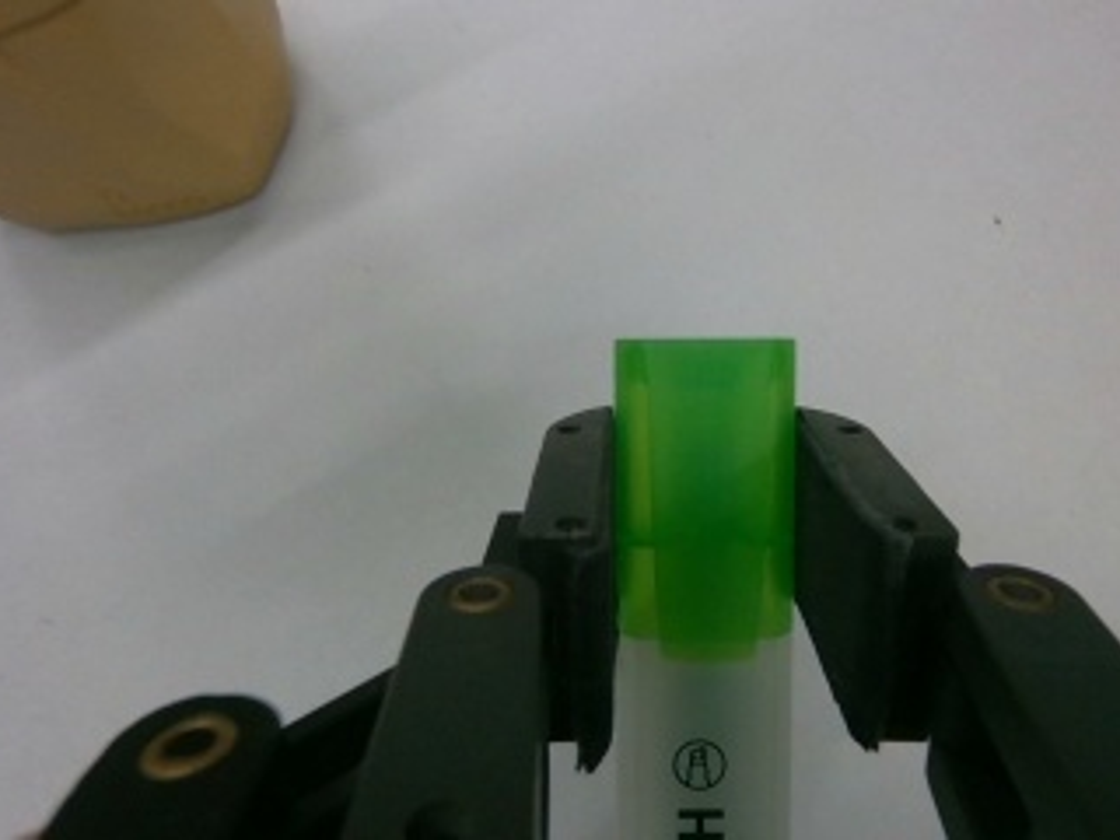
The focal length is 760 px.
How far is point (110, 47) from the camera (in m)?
0.14
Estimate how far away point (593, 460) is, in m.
0.09
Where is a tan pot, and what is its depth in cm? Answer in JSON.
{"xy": [96, 110], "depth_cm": 14.5}
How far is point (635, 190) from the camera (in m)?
0.19
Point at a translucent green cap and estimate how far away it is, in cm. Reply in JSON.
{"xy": [705, 393], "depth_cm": 9.1}
